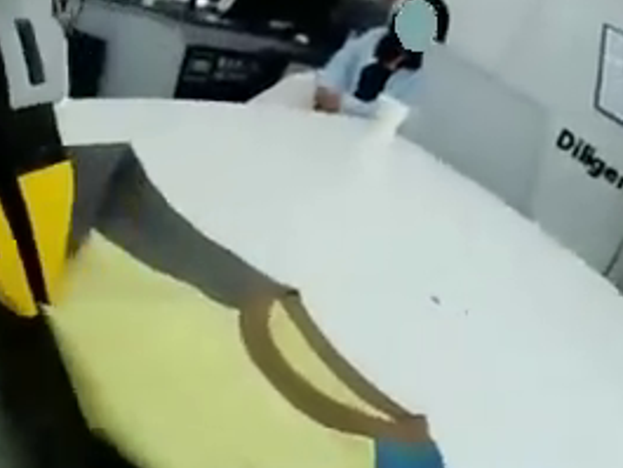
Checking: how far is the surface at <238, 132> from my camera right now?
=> 65.0 cm
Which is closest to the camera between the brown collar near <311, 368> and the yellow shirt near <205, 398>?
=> the yellow shirt
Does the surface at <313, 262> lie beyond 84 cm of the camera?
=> no
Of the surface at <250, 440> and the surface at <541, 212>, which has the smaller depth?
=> the surface at <250, 440>
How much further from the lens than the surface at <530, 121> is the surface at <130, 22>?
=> 87.6 cm
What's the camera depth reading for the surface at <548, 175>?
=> 236.8 cm
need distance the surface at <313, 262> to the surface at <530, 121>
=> 110.0 cm
